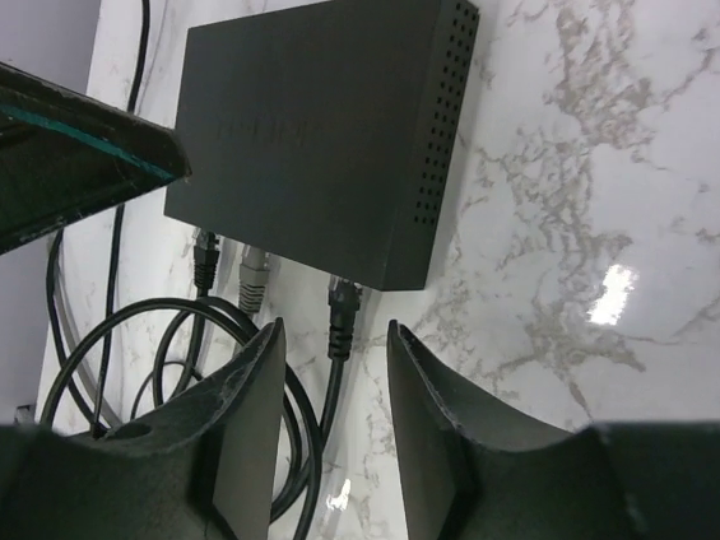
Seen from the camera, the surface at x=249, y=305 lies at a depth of 9.2 in.
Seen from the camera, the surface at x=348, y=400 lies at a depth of 8.2 in.
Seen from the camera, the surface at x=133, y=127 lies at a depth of 4.8 in.
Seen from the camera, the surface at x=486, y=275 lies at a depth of 6.6 in.
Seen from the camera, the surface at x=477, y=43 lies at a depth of 6.8 in.
